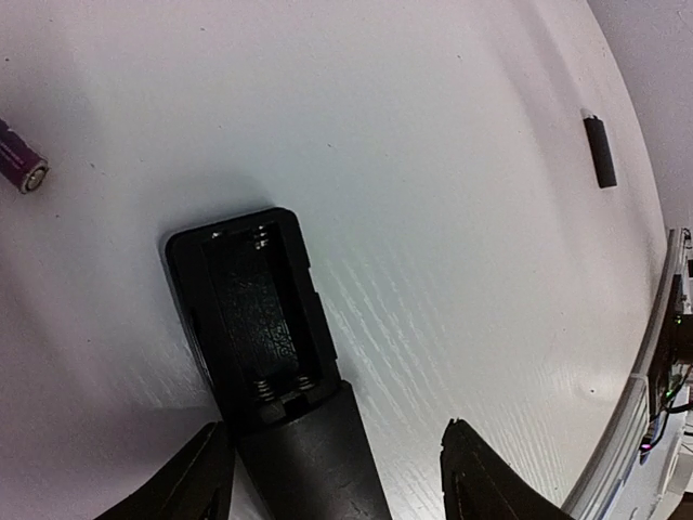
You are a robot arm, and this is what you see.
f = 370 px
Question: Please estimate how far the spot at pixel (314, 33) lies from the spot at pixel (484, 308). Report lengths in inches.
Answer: 5

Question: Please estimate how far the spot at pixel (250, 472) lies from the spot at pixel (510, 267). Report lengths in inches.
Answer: 6

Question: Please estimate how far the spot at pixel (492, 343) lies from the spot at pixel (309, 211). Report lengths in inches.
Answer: 4

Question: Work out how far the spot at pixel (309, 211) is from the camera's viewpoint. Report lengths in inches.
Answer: 4

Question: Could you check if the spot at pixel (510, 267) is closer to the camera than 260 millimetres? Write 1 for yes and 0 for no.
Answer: 1

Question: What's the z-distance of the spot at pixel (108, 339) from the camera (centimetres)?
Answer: 8

